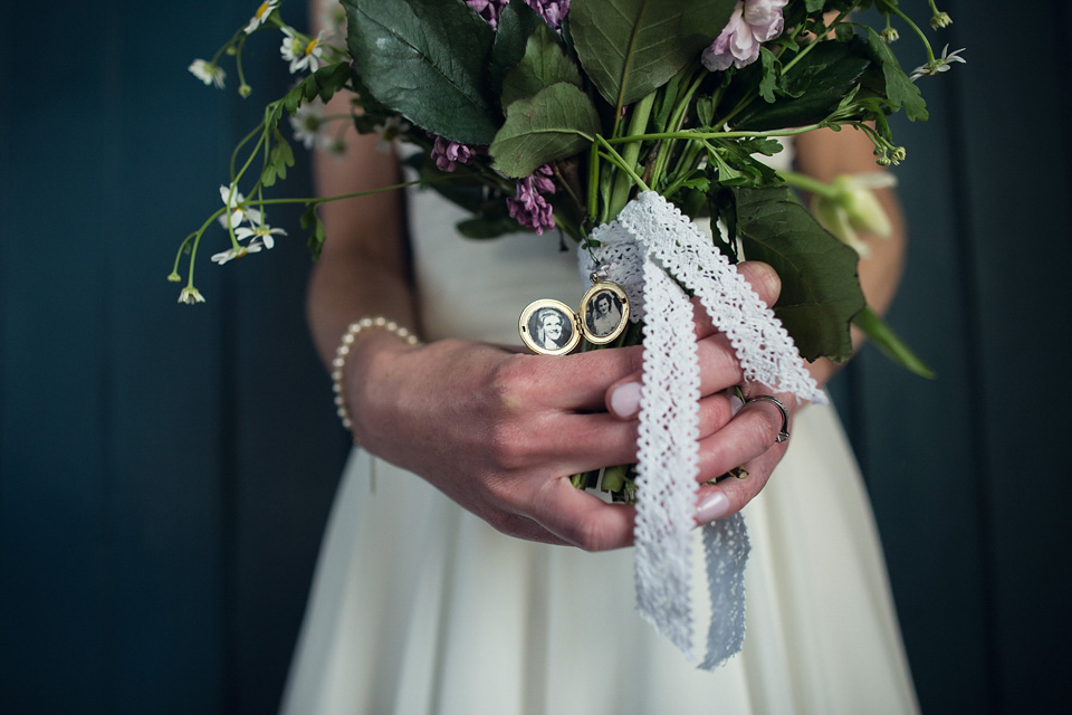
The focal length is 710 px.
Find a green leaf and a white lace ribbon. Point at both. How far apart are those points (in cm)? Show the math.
Green leaf: pixel (802, 269), depth ≈ 33.0 cm
White lace ribbon: pixel (673, 409), depth ≈ 31.7 cm
Offset across the image ≈ 8.9 cm
Depth offset = 33.0 - 31.7 = 1.3 cm
Total distance = √(offset across the image² + depth offset²) = √(8.9² + 1.3²) = 9.0 cm
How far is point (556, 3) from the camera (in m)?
0.34
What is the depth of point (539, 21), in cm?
32.9
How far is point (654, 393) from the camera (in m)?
0.32
